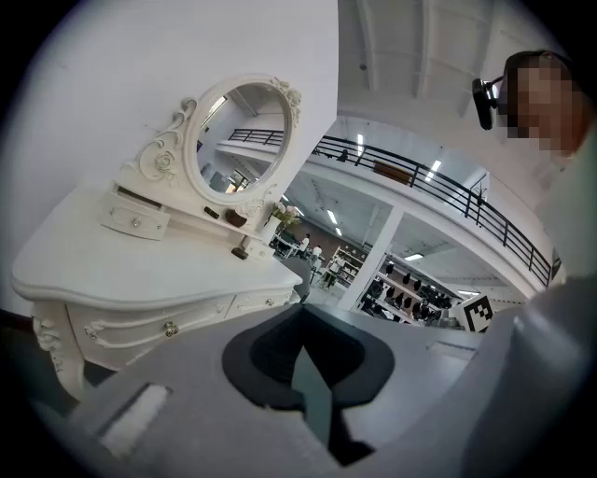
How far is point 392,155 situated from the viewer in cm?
261.2

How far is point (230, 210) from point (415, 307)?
371.5cm

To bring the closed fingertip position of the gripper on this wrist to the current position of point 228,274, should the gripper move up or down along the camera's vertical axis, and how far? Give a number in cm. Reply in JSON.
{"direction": "down", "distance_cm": 6.6}

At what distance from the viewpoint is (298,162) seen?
0.948 metres

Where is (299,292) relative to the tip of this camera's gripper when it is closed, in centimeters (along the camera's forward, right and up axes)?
(104.6, -1.0, -43.6)

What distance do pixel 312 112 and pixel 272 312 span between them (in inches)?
42.05

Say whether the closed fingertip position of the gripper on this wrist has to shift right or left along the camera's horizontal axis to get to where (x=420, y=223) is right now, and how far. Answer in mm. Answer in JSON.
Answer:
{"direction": "right", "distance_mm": 2282}

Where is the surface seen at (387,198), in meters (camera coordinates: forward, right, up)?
(2.356, 1.641, 0.700)

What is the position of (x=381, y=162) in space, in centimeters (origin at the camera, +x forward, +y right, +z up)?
(265.4, 177.9, 160.2)

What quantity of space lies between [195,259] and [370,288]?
8.971ft

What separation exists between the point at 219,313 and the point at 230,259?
0.687 feet

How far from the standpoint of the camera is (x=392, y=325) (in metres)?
0.066

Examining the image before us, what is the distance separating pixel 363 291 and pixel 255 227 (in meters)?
2.228

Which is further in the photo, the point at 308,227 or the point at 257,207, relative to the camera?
the point at 308,227

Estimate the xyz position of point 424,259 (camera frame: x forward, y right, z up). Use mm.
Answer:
(3264, 3603, -680)

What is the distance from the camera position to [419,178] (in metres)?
2.353

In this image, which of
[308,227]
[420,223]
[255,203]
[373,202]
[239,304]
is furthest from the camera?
[308,227]

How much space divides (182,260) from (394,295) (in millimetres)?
3620

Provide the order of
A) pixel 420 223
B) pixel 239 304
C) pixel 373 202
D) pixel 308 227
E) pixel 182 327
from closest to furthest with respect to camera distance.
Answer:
pixel 182 327 → pixel 239 304 → pixel 420 223 → pixel 373 202 → pixel 308 227

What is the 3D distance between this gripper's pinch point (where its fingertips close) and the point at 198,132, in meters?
0.617

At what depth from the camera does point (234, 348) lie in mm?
51

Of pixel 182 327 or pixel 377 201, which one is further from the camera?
pixel 377 201

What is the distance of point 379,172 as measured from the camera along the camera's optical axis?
266.3 centimetres

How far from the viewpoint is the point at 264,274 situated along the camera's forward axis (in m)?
0.565

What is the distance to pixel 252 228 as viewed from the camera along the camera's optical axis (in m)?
0.865

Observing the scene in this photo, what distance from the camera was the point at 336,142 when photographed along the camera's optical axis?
3.280 m

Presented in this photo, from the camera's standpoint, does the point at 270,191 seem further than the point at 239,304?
Yes
